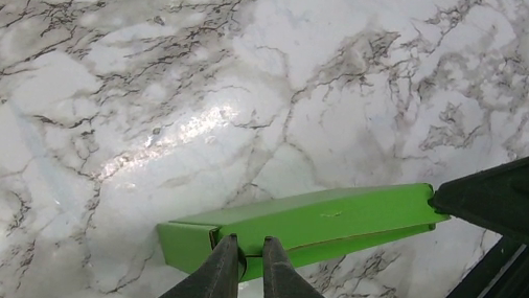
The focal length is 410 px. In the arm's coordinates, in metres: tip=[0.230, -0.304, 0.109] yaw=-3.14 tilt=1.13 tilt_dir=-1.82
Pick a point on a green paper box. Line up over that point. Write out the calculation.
Green paper box: at (322, 225)
Spot straight below the gripper: (178, 258)
Gap right in the picture ≈ 0.041 m
Gap up in the picture ≈ 0.012 m
Picture right, in the arm's axes = (cos(yaw), sin(yaw)) = (cos(-3.14), sin(-3.14)) = (-1.000, -0.002)
Picture up, in the arm's axes = (-sin(yaw), cos(yaw)) = (0.002, -1.000)
Move = gap right * picture right + gap up * picture up = 0.041 * (-1.000, -0.002) + 0.012 * (0.002, -1.000) = (-0.041, -0.012) m
Target = tip + move = (0.230, -0.304) + (-0.041, -0.012) = (0.189, -0.316) m
Distance to move = sqrt((-0.041)^2 + (-0.012)^2) = 0.043 m
Lined up before the move (within 0.02 m)? 0.043 >= 0.02, so no
